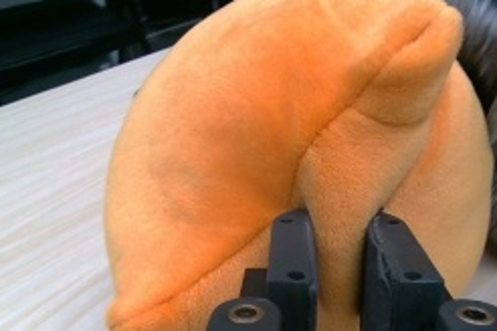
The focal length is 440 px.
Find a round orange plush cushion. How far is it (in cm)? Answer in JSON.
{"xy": [295, 156], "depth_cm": 9.9}
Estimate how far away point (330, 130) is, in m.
0.10
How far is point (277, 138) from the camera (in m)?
0.10
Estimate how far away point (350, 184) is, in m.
0.10
